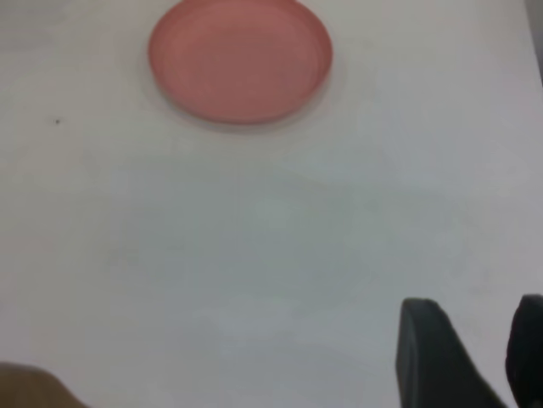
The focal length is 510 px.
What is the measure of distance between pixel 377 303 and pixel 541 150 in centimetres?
25.0

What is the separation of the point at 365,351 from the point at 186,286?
162 millimetres

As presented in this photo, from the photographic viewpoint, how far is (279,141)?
1.755ft

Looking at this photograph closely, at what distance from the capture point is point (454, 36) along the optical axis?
2.025ft

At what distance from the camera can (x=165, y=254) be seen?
470 millimetres

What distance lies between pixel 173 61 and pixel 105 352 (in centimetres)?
32.1

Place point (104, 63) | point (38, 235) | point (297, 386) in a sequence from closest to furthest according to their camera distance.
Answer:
point (297, 386) → point (38, 235) → point (104, 63)

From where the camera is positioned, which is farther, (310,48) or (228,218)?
(310,48)

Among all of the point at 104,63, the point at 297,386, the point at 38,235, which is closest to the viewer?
the point at 297,386

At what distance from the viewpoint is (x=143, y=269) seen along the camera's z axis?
462 mm

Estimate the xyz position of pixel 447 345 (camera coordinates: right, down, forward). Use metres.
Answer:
(0.035, 0.027, 0.101)

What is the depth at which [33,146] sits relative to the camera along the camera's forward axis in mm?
524

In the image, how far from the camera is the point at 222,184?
1.668 feet

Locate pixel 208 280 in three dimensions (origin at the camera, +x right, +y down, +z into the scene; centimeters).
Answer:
(-5.2, 6.4, 45.8)

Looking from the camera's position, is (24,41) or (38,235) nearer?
(38,235)

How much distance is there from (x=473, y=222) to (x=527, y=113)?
159mm

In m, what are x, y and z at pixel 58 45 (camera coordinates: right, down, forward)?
(-0.236, -0.185, 0.593)

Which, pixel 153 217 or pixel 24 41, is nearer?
pixel 153 217

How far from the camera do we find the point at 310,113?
0.554 m

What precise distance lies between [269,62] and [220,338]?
315mm

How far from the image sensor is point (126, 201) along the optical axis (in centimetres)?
49.6

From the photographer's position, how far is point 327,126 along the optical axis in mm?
546

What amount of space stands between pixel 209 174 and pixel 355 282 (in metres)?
0.177
